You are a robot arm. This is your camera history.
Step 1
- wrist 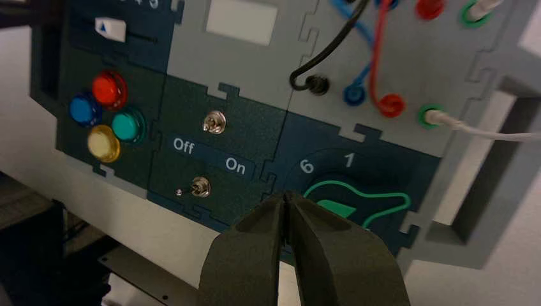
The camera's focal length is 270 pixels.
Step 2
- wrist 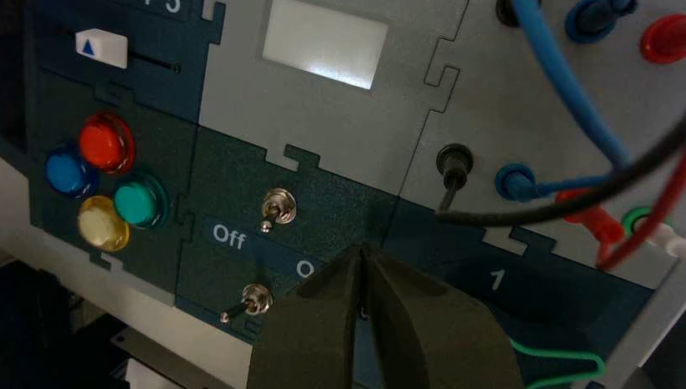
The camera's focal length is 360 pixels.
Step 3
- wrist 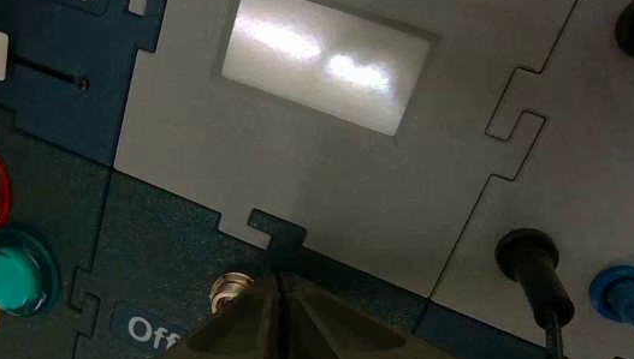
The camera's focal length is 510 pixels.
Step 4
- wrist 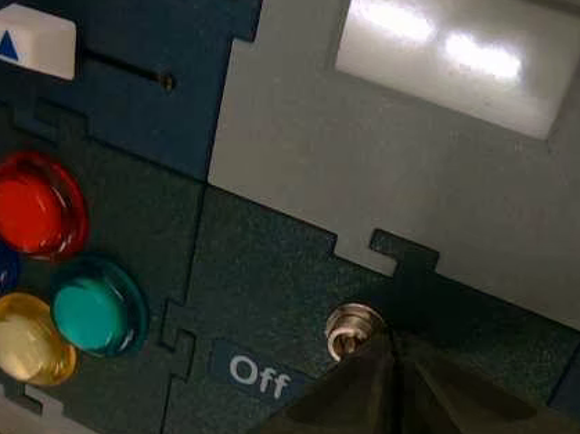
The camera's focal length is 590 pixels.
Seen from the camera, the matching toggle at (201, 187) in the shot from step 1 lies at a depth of 0.21 m.
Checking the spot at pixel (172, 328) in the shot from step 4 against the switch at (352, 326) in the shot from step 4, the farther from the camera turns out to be the spot at pixel (172, 328) in the shot from step 4.
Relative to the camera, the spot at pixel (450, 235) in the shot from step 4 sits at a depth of 0.13 m.
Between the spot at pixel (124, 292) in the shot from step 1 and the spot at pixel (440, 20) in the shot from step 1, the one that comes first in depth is the spot at pixel (440, 20) in the shot from step 1.
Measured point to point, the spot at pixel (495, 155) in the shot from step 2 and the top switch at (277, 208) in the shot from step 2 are 0.09 m apart.
